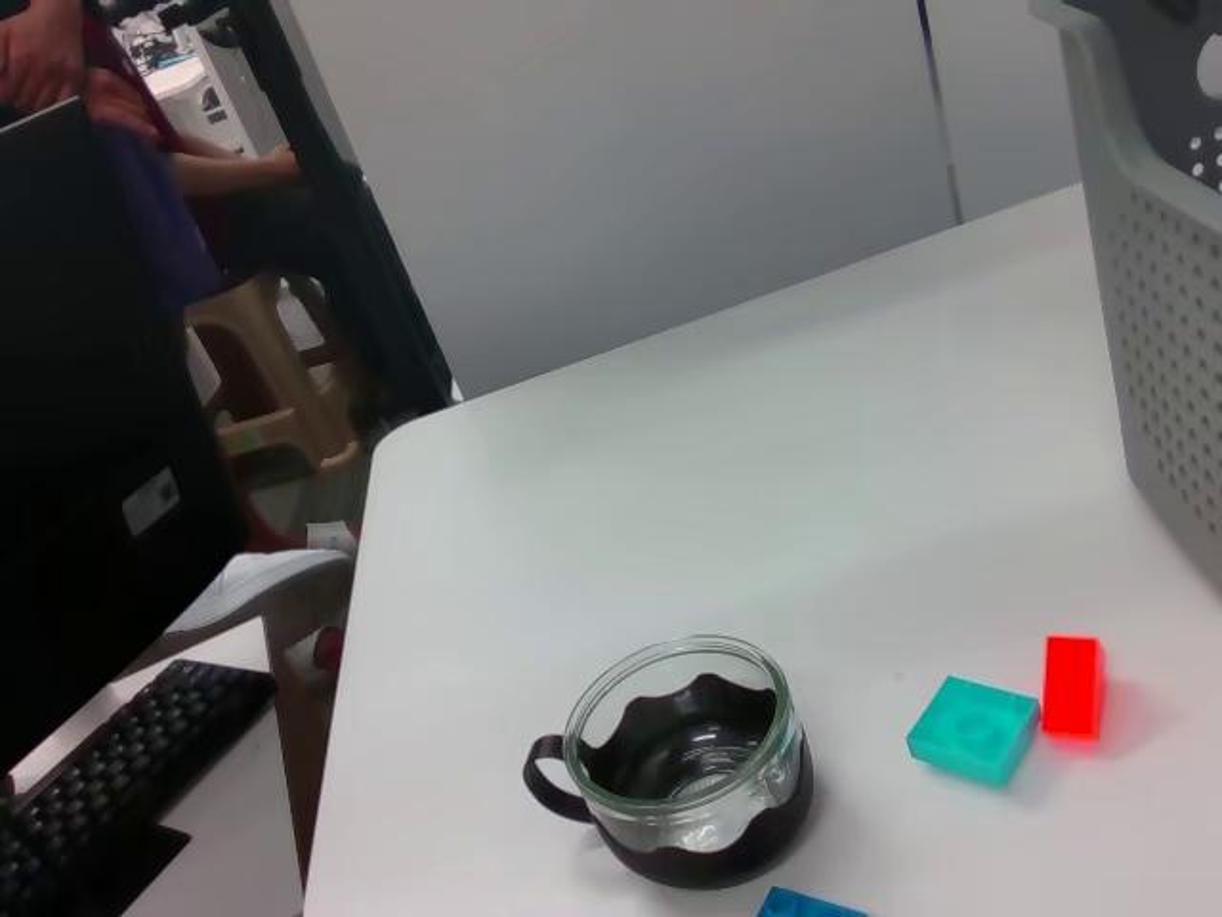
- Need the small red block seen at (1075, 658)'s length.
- about 0.031 meters
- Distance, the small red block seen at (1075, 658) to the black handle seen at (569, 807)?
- about 0.172 meters
